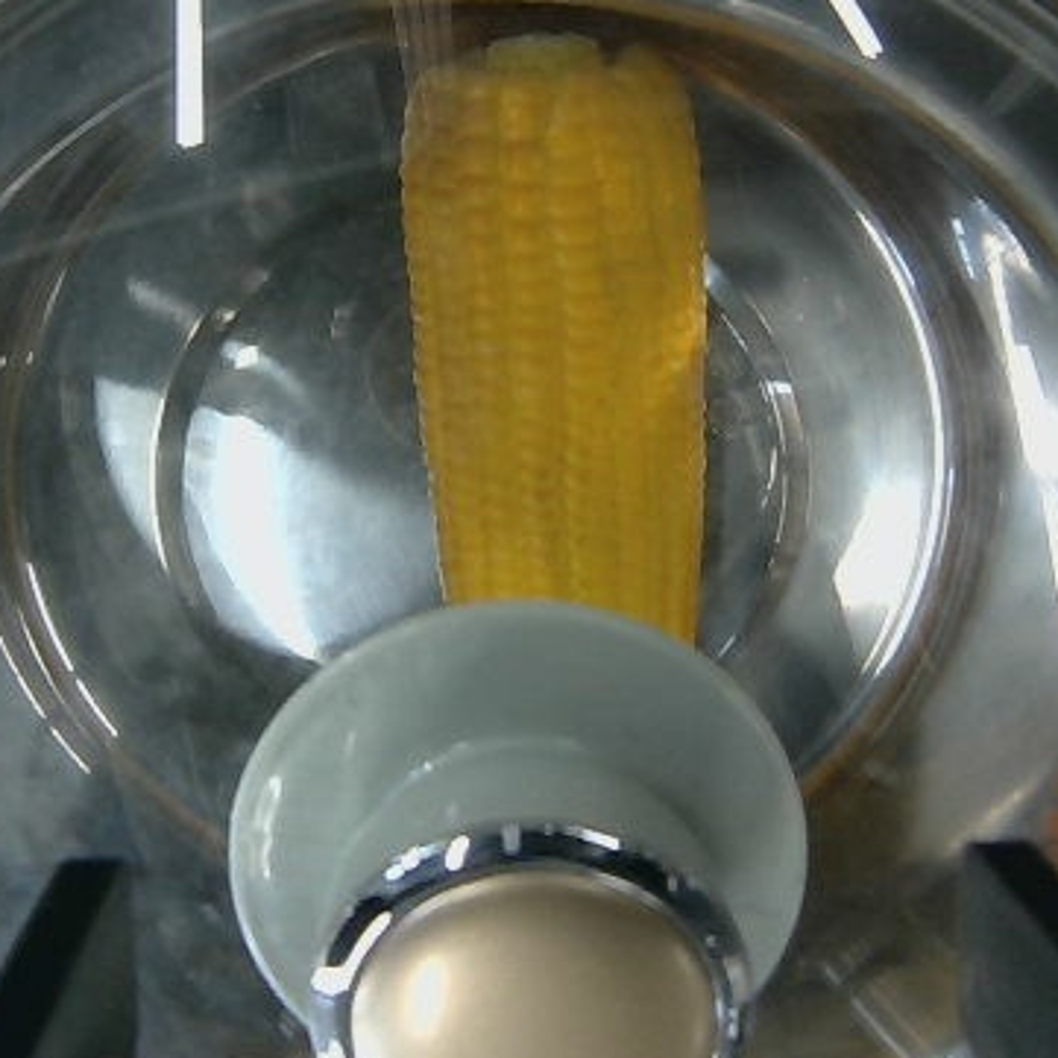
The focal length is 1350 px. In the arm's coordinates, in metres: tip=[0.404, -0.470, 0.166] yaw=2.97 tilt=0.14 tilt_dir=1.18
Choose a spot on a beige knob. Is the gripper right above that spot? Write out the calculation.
Beige knob: pixel (549, 968)
Where the gripper would land: (537, 875)
Offset right in the image ≈ 0.000 m
Offset up in the image ≈ 0.004 m
Image right, in the arm's axes = (cos(yaw), sin(yaw)) = (cos(2.97), sin(2.97)) = (-0.985, 0.171)
Image up, in the arm's axes = (-sin(yaw), cos(yaw)) = (-0.171, -0.985)
Move = offset right * image right + offset up * image up = 0.000 * (-0.985, 0.171) + 0.004 * (-0.171, -0.985) = (-0.001, -0.004) m
New position = tip + move = (0.404, -0.470) + (-0.001, -0.004) = (0.403, -0.474) m
Distance to move = sqrt((-0.001)^2 + (-0.004)^2) = 0.004 m
Lined up (within 0.02 m)? 0.004 < 0.02, so yes
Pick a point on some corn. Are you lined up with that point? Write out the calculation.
Corn: pixel (555, 230)
Where the gripper would land: (537, 875)
Offset right in the image ≈ 0.007 m
Offset up in the image ≈ 0.067 m
Image right, in the arm's axes = (cos(yaw), sin(yaw)) = (cos(2.97), sin(2.97)) = (-0.985, 0.171)
Image up, in the arm's axes = (-sin(yaw), cos(yaw)) = (-0.171, -0.985)
Move = offset right * image right + offset up * image up = 0.007 * (-0.985, 0.171) + 0.067 * (-0.171, -0.985) = (-0.018, -0.065) m
New position = tip + move = (0.404, -0.470) + (-0.018, -0.065) = (0.386, -0.535) m
Distance to move = sqrt((-0.018)^2 + (-0.065)^2) = 0.067 m
Lined up (within 0.02 m)? 0.067 >= 0.02, so no
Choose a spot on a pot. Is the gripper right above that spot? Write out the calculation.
Pot: pixel (39, 476)
Where the gripper would land: (537, 875)
Offset right in the image ≈ -0.088 m
Offset up in the image ≈ 0.019 m
Image right, in the arm's axes = (cos(yaw), sin(yaw)) = (cos(2.97), sin(2.97)) = (-0.985, 0.171)
Image up, in the arm's axes = (-sin(yaw), cos(yaw)) = (-0.171, -0.985)
Move = offset right * image right + offset up * image up = -0.088 * (-0.985, 0.171) + 0.019 * (-0.171, -0.985) = (0.083, -0.034) m
New position = tip + move = (0.404, -0.470) + (0.083, -0.034) = (0.487, -0.504) m
Distance to move = sqrt(0.083^2 + (-0.034)^2) = 0.090 m
Lined up (within 0.02 m)? 0.090 >= 0.02, so no
